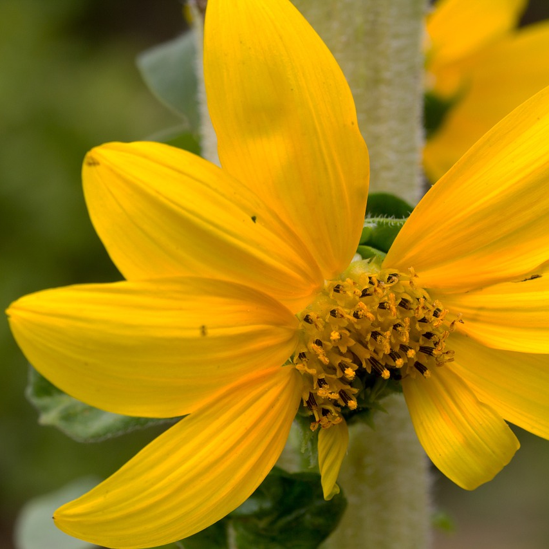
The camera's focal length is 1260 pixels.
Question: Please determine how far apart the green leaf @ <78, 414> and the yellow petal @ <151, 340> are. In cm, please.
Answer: About 3.3 centimetres

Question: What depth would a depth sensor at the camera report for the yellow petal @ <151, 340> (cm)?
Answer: About 12.8 centimetres

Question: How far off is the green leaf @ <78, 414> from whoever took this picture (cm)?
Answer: About 15.6 centimetres

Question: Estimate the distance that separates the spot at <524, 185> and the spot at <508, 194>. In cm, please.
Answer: About 0.2 centimetres

